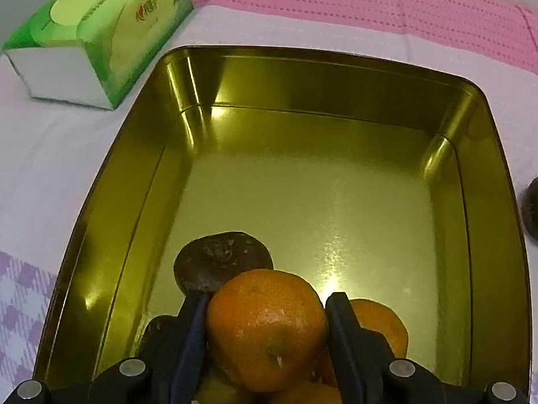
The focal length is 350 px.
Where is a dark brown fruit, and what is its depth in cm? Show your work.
Pixel: (207, 261)
Edges: (175, 278), (261, 243)
Size in the image = sqrt((261 - 175)**2 + (278 - 243)**2) = 93 px
Actual size ~ 3.8 cm
Depth = focal length * actual size / size in the image = 350 * 3.8 / 93 = 14.3 cm
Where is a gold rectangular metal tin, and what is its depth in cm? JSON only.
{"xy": [367, 171], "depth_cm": 18.8}
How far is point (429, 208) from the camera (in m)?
0.177
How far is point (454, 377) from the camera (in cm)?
13.5
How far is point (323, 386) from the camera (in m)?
0.115
